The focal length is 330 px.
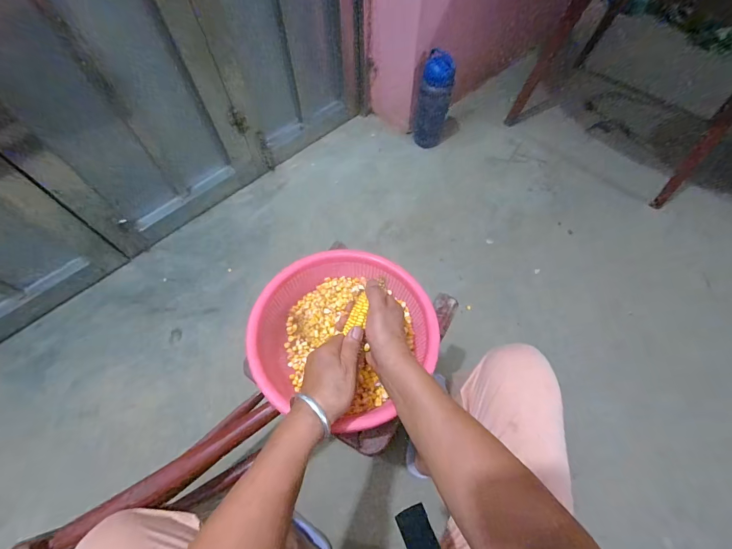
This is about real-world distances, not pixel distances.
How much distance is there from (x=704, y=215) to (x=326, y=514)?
1.422m

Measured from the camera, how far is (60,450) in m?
0.812

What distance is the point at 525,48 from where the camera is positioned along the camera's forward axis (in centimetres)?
118.4

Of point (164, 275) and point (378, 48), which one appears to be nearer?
point (164, 275)

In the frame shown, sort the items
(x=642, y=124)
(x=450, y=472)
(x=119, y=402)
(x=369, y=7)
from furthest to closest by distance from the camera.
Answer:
1. (x=642, y=124)
2. (x=369, y=7)
3. (x=119, y=402)
4. (x=450, y=472)

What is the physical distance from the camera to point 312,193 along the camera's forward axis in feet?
4.013

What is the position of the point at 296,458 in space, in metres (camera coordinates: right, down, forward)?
(-0.068, 0.181, 0.324)

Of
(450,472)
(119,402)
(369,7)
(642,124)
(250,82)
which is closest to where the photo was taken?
(450,472)

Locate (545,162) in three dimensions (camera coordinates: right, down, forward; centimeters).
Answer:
(67.0, -41.7, 123.1)

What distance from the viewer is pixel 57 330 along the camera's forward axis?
95.7cm

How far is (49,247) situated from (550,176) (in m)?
1.609

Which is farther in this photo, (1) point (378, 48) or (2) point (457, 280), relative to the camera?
(1) point (378, 48)

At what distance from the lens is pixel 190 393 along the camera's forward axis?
35.09 inches

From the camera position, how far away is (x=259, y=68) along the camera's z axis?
972mm

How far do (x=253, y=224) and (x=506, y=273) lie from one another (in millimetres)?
858

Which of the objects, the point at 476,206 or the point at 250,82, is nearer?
the point at 250,82

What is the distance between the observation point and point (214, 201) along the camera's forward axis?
3.849 ft

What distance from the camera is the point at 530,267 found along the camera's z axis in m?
1.062

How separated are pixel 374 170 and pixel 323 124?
298mm

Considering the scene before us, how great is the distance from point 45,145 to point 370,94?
1017 millimetres

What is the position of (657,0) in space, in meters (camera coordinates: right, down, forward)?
(1.009, -0.947, 1.143)

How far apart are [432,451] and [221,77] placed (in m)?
1.049

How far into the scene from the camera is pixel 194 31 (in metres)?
0.824
